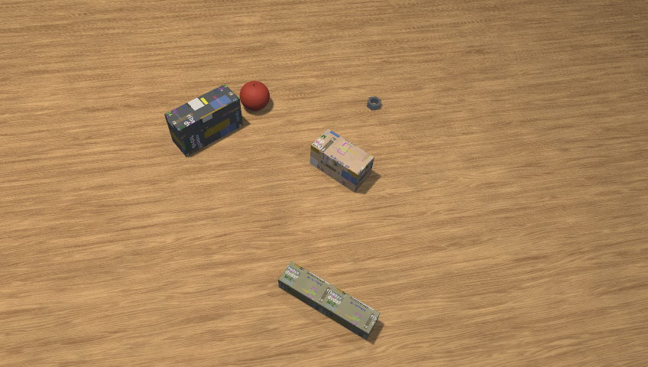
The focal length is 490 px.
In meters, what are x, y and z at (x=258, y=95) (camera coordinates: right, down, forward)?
(-0.159, -0.215, 1.186)

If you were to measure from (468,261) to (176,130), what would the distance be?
2.262 feet

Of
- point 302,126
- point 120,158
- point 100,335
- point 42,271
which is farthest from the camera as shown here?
point 302,126

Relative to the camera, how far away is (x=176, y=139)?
1122mm

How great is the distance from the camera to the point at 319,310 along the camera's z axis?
3.079 feet

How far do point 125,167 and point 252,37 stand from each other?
0.53 meters

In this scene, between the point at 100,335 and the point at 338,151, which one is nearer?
the point at 100,335

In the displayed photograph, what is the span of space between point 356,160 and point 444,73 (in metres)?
0.46

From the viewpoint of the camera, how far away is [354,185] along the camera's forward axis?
3.579 feet

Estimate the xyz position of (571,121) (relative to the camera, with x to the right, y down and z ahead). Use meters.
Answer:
(0.649, -0.161, 1.276)

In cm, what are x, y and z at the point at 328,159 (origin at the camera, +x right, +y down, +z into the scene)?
(1.1, -5.4, 108.6)

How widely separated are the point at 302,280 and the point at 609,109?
3.174 feet

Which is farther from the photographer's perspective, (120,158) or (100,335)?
(120,158)

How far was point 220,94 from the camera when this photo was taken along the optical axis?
1133 mm

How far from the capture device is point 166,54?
52.66 inches

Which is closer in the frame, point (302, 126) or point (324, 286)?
point (324, 286)

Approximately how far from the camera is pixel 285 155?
1.16m

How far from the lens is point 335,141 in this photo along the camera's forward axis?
110.3cm

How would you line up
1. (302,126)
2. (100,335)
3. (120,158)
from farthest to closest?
(302,126)
(120,158)
(100,335)

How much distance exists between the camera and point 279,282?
95.0 centimetres

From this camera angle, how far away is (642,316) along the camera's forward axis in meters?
0.98

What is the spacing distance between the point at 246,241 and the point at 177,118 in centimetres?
31.7

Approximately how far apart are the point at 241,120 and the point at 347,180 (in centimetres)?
30.7
